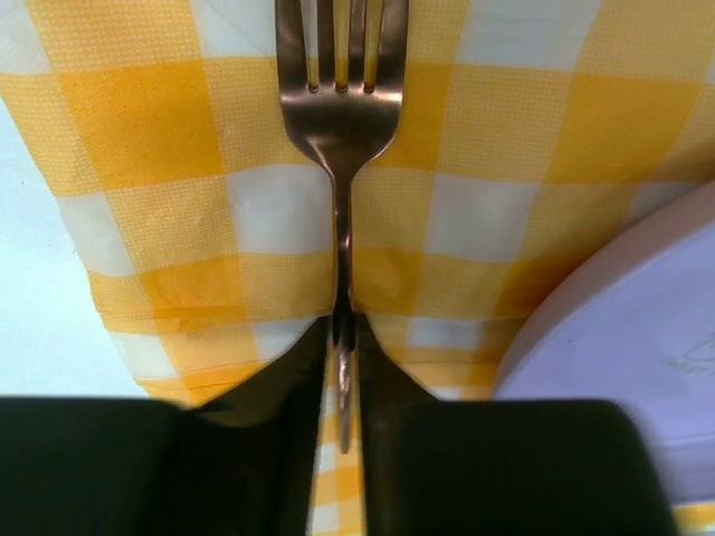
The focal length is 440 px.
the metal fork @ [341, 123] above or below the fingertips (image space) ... above
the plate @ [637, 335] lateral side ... right
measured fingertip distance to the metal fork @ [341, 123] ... 7 cm
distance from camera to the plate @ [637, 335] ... 15 cm
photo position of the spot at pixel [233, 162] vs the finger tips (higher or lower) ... higher
